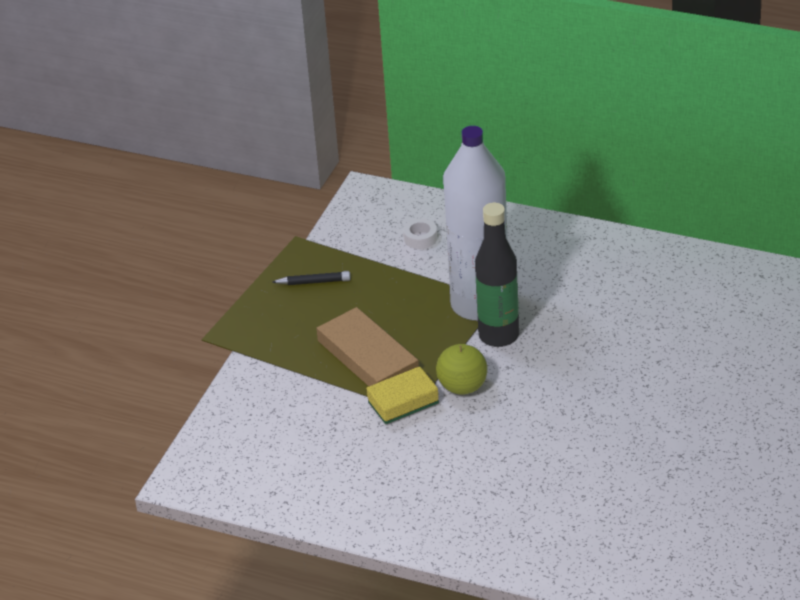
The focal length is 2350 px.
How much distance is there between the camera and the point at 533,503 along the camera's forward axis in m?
3.17

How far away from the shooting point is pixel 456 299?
3.45 m

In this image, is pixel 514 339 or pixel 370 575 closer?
pixel 514 339

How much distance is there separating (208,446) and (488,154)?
0.57 meters

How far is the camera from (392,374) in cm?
333.9

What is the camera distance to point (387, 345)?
3.38 metres

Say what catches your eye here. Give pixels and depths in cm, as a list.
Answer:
- sponge (402, 395): 329.7 cm
- marker (314, 278): 353.3 cm

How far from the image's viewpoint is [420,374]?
332.8 cm

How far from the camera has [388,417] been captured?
10.792ft

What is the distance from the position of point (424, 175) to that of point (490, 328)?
0.62 meters

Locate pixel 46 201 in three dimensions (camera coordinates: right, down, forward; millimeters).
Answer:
(-716, -199, 4760)

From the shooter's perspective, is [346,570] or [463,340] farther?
[346,570]

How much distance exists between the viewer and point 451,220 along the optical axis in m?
3.36

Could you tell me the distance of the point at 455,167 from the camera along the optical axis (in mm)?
3311

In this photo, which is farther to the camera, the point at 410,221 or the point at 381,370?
the point at 410,221

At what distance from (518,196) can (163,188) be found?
1104mm

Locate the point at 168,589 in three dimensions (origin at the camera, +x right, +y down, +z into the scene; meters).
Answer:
(-0.387, 0.483, 3.926)

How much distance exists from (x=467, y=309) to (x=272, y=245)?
1.22 metres
